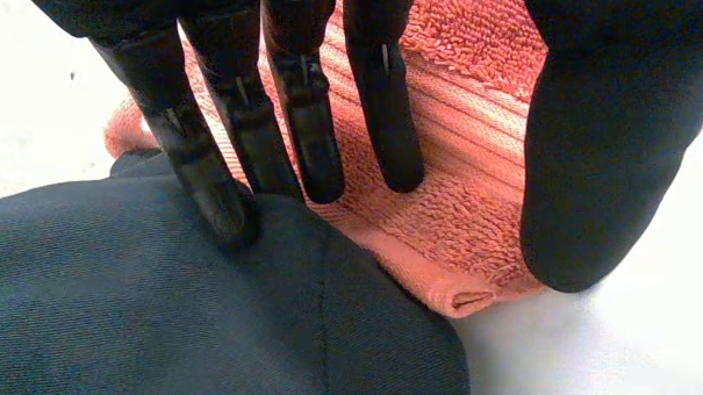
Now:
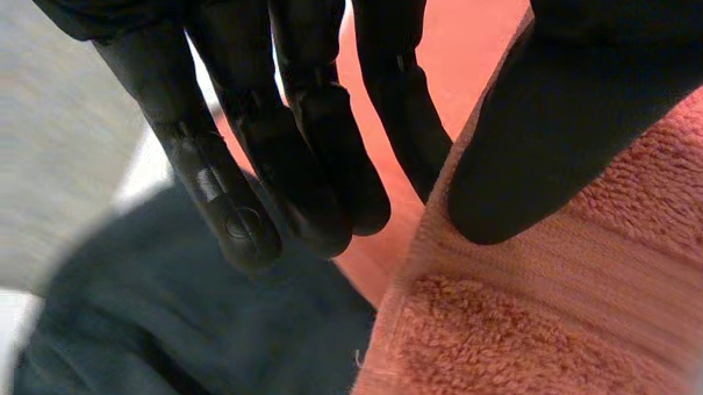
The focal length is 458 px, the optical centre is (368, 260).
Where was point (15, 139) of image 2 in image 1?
out of view
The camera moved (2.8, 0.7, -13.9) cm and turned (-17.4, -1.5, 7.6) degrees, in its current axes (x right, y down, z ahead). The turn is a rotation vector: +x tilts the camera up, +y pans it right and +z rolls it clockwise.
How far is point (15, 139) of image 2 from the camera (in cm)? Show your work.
In image 1: out of view, so can't triangulate
Depth by eye ≈ 58.4 cm
